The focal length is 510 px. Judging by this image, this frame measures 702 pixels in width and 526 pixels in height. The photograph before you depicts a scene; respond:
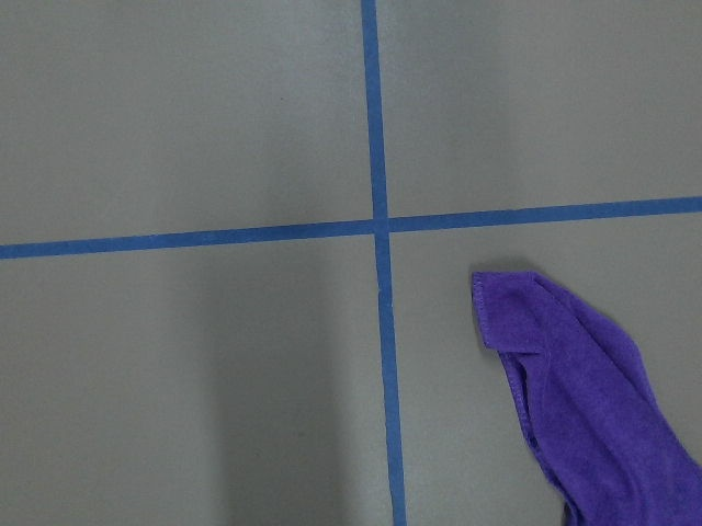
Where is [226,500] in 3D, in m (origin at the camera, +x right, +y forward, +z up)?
(-0.087, 0.350, -0.165)

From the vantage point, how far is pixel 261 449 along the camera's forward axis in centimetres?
34.9

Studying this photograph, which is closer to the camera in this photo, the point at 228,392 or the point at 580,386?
the point at 580,386

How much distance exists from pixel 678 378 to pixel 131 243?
0.382m

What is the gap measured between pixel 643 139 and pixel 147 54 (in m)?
0.343

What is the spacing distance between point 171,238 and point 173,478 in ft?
0.550

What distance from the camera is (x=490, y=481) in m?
0.339

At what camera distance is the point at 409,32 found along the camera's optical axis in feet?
1.129

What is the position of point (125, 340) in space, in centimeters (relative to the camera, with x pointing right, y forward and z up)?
(-16.0, 35.7, -5.6)

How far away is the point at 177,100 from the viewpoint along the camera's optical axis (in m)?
0.356

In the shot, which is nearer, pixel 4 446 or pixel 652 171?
pixel 652 171

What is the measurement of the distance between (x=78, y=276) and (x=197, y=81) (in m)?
0.162

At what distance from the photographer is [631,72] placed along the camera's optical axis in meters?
0.332

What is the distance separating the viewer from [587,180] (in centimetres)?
33.4

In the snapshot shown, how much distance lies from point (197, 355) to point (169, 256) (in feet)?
0.236

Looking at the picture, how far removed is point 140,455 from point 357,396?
15.8cm

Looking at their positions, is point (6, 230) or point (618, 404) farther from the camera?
point (6, 230)

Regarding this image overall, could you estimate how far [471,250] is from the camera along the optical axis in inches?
13.40

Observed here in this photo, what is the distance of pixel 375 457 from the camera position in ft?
1.124

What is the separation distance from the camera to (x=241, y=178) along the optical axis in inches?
13.86

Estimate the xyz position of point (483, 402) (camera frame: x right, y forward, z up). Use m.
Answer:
(0.088, 0.340, -0.095)
